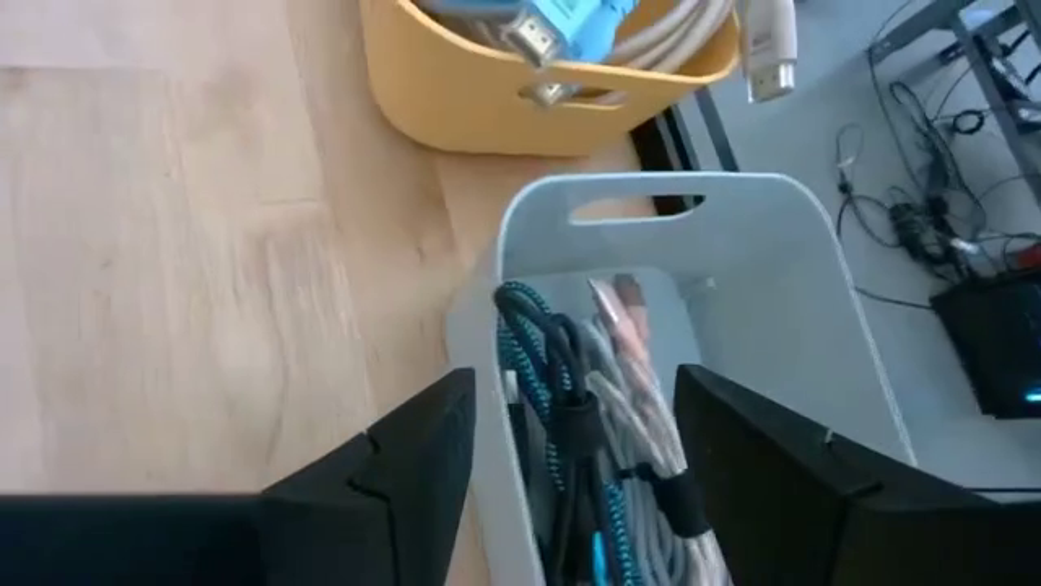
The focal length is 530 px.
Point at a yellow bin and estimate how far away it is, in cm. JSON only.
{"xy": [446, 82], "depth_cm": 17.7}
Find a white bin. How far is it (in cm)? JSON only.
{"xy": [736, 262], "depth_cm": 22.6}
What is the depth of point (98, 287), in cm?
16.6
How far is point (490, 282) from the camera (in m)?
0.14
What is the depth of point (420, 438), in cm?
7.2
